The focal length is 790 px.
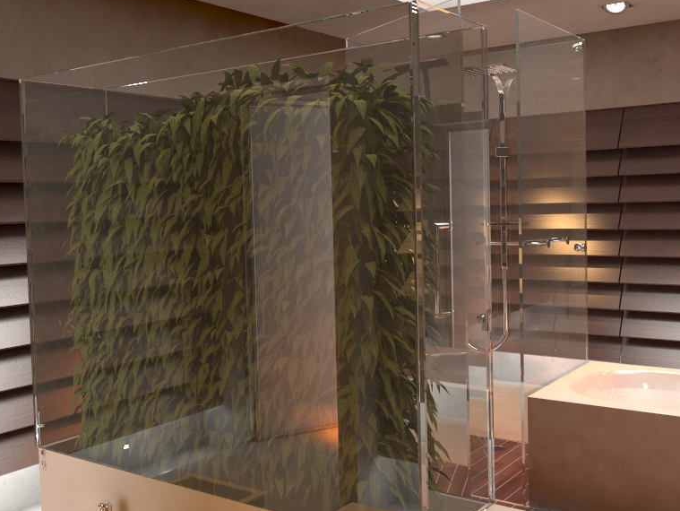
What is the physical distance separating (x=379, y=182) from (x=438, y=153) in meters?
0.15

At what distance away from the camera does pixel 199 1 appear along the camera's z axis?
462cm

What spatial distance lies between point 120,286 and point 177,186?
38cm

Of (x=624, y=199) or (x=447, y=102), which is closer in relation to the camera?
(x=447, y=102)

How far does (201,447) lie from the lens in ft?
7.03

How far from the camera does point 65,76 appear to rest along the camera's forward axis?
93.2 inches

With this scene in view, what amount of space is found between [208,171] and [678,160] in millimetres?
4311

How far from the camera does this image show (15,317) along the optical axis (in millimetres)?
3649

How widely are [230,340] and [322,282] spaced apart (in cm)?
34

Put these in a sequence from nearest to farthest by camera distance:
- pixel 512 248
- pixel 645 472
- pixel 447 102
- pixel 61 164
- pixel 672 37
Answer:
pixel 447 102
pixel 61 164
pixel 645 472
pixel 512 248
pixel 672 37

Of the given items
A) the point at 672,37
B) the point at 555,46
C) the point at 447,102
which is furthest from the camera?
the point at 672,37

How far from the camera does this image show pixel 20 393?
3691 millimetres

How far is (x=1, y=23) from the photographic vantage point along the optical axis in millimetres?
3567

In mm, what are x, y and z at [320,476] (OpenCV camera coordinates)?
(-48, 530, 1918)

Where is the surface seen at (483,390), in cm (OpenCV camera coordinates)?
(35, 33, 198)

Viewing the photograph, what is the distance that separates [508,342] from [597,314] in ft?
5.24

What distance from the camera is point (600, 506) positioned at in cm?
343

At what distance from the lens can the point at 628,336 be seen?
5.69m

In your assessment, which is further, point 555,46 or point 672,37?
point 672,37

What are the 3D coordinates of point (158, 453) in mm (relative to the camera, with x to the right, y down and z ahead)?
(-516, 560, 2241)

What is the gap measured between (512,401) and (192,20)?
2.86m

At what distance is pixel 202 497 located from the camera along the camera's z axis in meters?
2.16

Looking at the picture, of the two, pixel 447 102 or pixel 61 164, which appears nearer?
pixel 447 102
